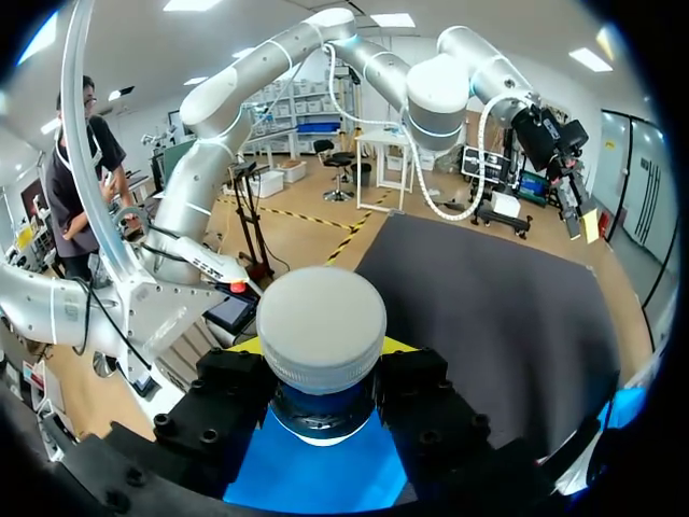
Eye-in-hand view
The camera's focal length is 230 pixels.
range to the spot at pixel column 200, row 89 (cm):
31
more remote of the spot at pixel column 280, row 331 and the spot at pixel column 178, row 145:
spot at pixel column 178, row 145
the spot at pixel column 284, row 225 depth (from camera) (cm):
209
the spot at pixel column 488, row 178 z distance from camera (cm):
267
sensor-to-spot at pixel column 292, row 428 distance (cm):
9
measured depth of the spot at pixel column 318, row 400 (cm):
7
